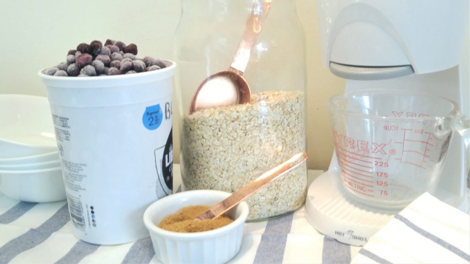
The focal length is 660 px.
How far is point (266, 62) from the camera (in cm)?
57.9
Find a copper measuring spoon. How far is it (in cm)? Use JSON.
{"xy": [254, 187], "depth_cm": 53.7}
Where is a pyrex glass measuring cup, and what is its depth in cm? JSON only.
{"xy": [391, 144], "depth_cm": 54.7}
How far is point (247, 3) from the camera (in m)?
0.573
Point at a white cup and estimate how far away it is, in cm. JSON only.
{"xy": [113, 149], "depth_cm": 51.9}
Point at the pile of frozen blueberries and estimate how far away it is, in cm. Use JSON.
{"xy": [104, 60], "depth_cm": 52.0}
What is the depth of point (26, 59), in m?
0.751
